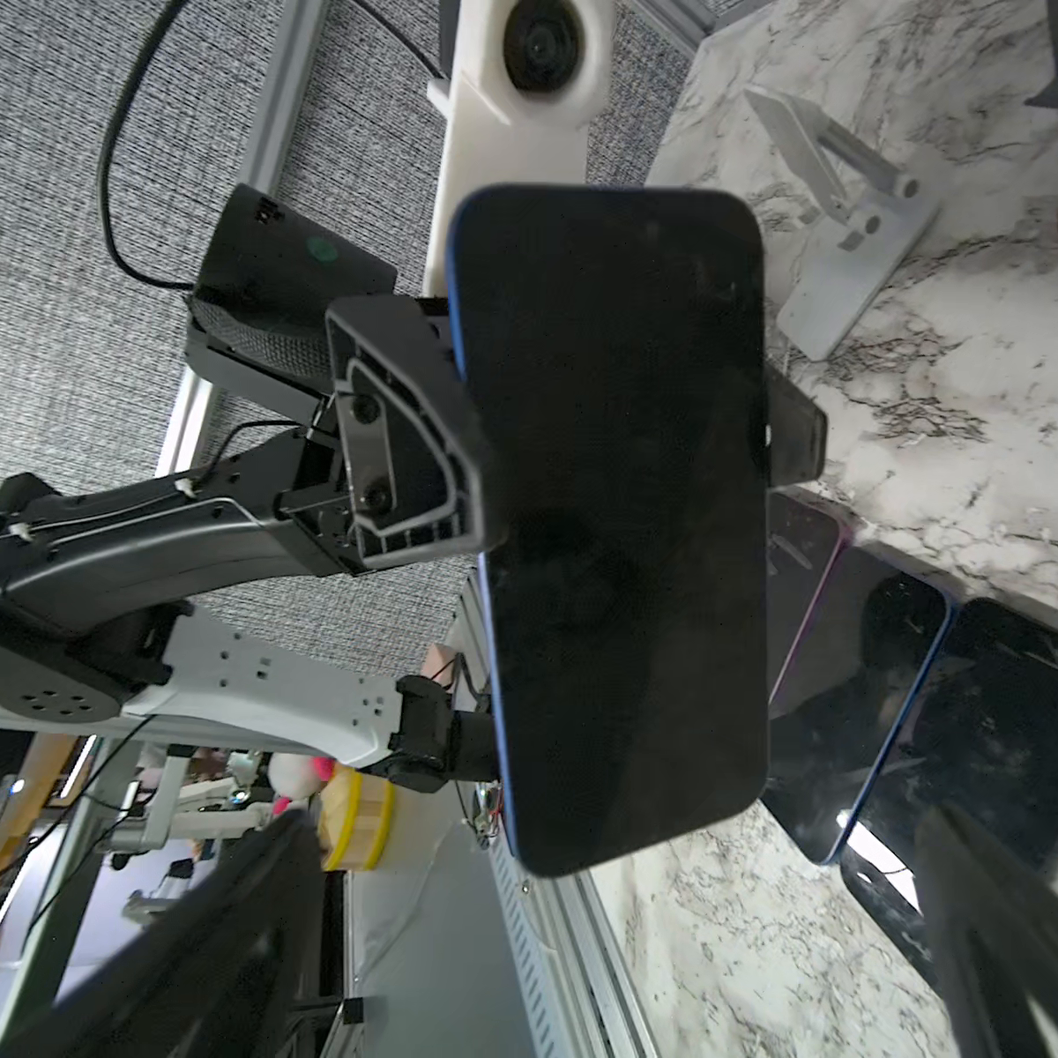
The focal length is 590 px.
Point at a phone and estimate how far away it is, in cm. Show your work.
Location: (605, 288)
Opposite edges: (602, 189), (622, 854)
Apparent size = √((622 - 602)² + (854 - 189)²) = 665 px
True size ≈ 14.3 cm
Depth = focal length × true size / apparent size = 590 × 14.3 / 665 = 12.7 cm
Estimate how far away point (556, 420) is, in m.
0.12
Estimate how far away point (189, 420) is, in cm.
67.0
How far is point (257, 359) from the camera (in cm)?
21.5
